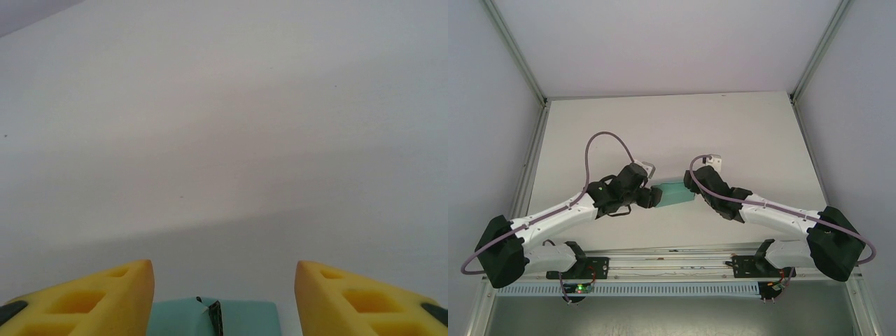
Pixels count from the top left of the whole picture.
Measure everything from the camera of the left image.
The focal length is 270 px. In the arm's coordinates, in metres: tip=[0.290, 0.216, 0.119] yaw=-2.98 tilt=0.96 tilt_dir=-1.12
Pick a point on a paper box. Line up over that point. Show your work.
Paper box: at (182, 318)
Going straight down, the gripper lands at: (289, 284)
Offset right in the image ~ -0.073 m
Offset up in the image ~ -0.020 m
Image right, in the arm's axes = (cos(yaw), sin(yaw)) = (cos(-2.98), sin(-2.98)) = (-0.987, -0.161)
Image up, in the arm's axes = (-sin(yaw), cos(yaw)) = (0.161, -0.987)
Move = offset right * image right + offset up * image up = -0.073 * (-0.987, -0.161) + (-0.020) * (0.161, -0.987) = (0.069, 0.031) m
Goal = tip + move = (0.290, 0.216) + (0.069, 0.031) = (0.359, 0.247) m
Distance to move = sqrt(0.069**2 + 0.031**2) = 0.076 m
Lined up to begin with (within 0.02 m)? 0.076 >= 0.02, so no
